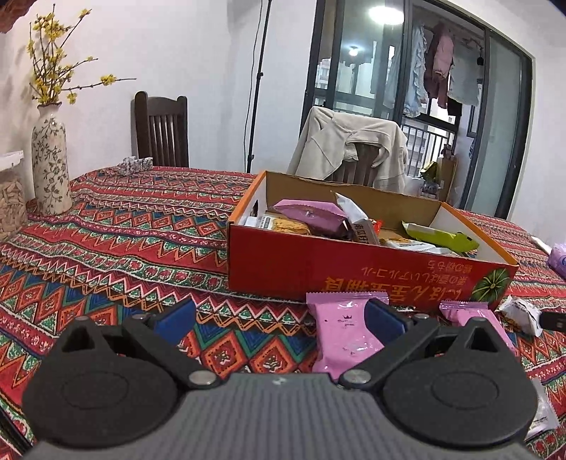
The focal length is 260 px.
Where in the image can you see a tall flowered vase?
[49,163]

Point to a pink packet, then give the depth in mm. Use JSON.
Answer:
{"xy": [339, 333], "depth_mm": 189}

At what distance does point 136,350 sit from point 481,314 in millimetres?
301

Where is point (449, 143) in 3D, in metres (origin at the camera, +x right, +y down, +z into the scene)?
(2.706, -1.490, 3.462)

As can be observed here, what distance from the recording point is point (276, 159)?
73.73 inches

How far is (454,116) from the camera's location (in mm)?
3169

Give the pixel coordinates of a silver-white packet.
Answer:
(521, 311)

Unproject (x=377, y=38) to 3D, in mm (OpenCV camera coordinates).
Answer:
(785, -1617, 1623)

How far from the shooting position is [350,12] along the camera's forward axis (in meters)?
1.518

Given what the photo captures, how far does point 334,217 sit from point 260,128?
164.4 cm

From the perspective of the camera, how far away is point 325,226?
0.265 metres

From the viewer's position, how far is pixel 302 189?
1.419 feet

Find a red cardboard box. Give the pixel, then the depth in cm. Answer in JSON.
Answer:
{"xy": [318, 262], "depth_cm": 22.5}

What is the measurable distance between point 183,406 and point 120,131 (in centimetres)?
86.5

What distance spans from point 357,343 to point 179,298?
0.161 metres

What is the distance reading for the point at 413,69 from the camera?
201.8 centimetres

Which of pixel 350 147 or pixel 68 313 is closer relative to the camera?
pixel 68 313

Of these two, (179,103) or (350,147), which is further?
(350,147)

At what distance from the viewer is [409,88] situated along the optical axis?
2.099 meters

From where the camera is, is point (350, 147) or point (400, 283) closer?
point (400, 283)

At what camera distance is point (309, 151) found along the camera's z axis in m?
1.186
